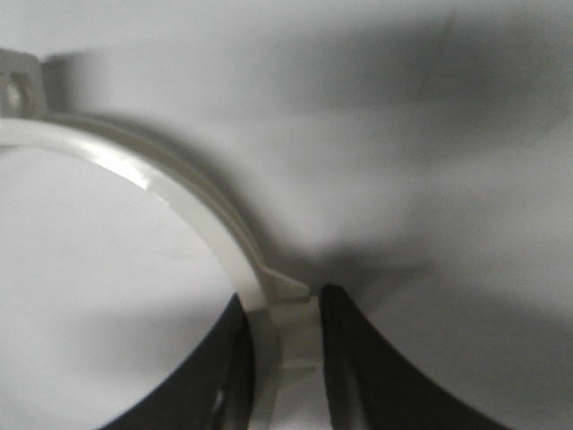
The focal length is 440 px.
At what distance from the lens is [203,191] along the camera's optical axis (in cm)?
10.3

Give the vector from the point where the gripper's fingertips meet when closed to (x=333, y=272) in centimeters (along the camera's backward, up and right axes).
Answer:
(-0.3, 1.4, 1.0)

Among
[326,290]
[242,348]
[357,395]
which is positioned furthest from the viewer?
[326,290]

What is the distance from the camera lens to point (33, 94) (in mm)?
101

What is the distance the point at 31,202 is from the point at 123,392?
0.201ft

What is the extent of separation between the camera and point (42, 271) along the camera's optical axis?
127 millimetres

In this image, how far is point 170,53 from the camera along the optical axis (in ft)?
0.364

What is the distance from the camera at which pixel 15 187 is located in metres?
0.121

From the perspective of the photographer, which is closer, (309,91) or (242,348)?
(242,348)

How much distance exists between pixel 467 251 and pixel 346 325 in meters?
0.045

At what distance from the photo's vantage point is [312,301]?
0.105m

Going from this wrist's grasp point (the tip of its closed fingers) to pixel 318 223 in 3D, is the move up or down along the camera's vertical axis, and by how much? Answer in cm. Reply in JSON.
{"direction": "up", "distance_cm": 2.7}

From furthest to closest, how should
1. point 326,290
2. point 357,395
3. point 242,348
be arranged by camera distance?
point 326,290
point 242,348
point 357,395

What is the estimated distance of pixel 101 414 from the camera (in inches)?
5.31

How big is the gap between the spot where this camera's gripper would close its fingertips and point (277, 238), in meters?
0.023

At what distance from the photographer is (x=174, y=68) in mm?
112

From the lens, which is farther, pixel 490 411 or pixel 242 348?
pixel 490 411

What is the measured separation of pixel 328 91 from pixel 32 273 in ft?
0.319

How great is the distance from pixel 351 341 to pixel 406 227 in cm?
4.1

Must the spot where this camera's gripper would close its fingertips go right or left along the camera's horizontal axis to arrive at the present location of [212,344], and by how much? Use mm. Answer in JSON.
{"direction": "left", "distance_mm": 17}

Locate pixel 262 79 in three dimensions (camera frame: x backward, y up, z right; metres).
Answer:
(-0.111, 0.031, -0.005)

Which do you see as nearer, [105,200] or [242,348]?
[242,348]

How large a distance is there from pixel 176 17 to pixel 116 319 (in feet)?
0.276

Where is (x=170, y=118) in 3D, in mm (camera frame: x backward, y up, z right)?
(-114, 22, -29)

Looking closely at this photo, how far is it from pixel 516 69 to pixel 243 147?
0.225 ft

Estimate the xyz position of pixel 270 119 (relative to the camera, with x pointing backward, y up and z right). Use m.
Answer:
(-0.113, 0.022, -0.003)

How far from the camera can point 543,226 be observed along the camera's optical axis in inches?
4.44
